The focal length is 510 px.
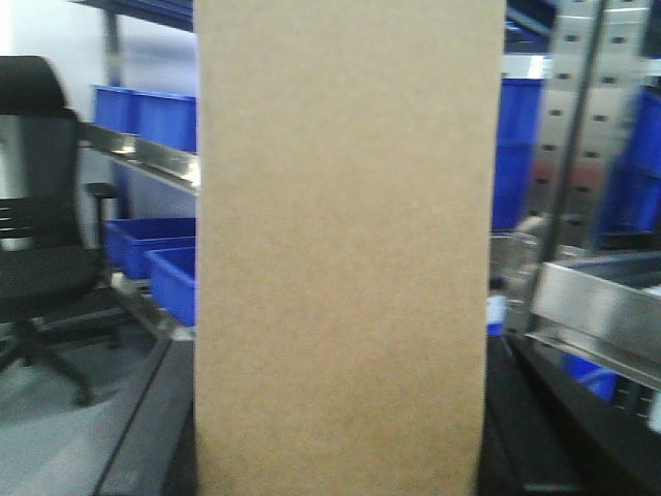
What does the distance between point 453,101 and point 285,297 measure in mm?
40

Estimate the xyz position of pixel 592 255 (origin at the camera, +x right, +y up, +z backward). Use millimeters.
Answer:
(372, -34, -730)

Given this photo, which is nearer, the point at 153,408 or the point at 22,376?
the point at 153,408

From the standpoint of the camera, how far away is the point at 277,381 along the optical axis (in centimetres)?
8.2

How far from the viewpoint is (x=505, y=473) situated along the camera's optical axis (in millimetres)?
71

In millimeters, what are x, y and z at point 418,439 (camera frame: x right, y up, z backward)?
(14, -33, -82)

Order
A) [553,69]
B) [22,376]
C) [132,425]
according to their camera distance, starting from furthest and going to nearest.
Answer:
[22,376]
[553,69]
[132,425]

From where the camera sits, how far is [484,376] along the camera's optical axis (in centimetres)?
8.5

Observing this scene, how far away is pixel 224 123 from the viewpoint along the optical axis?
79 millimetres

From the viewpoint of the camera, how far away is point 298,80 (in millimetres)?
78

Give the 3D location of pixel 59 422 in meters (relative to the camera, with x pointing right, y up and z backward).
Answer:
(-0.936, -0.659, -1.781)

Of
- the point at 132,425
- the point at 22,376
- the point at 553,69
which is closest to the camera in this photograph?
the point at 132,425

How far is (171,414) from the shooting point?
79 millimetres

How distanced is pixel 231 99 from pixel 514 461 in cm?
6.7

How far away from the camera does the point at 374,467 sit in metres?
0.083

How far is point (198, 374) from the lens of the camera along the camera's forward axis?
0.270 ft

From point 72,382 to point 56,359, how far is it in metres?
0.125

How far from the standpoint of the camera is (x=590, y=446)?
0.226 ft

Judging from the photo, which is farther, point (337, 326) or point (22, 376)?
point (22, 376)

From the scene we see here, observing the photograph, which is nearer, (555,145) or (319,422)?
(319,422)
